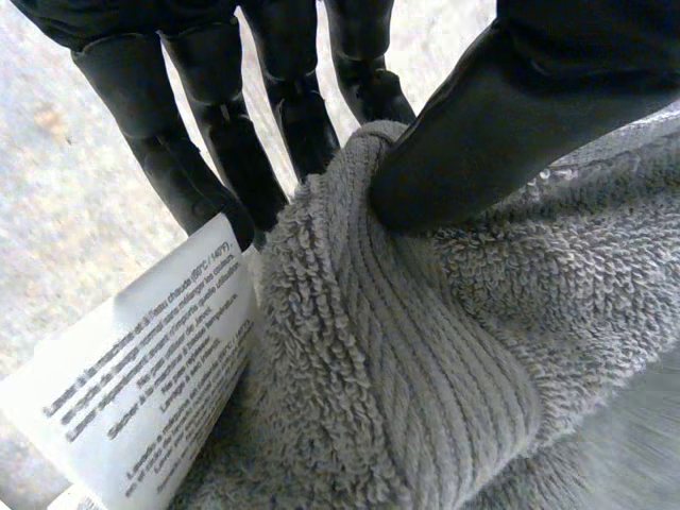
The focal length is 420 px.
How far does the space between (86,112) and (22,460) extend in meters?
0.461

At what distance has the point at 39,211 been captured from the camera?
52.1 centimetres

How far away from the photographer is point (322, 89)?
65.1 cm

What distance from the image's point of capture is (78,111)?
525mm

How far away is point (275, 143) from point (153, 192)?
0.188m

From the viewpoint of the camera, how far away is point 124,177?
0.553m

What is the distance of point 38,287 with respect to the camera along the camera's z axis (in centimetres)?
52.9

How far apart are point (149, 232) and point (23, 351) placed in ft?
0.704

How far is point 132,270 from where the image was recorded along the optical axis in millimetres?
570

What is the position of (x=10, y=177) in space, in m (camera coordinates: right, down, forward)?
(-0.405, -0.099, 0.505)

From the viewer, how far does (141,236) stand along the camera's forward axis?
22.42 inches

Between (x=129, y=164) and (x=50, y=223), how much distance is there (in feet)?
0.402

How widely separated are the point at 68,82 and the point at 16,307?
0.956 feet

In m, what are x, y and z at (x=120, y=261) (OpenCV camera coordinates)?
(-0.299, 0.005, 0.562)

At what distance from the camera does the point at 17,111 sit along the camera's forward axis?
50.2 cm

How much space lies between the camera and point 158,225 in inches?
22.70

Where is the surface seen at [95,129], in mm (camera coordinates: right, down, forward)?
(-318, -167, 534)

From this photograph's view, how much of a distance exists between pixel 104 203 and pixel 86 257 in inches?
2.97
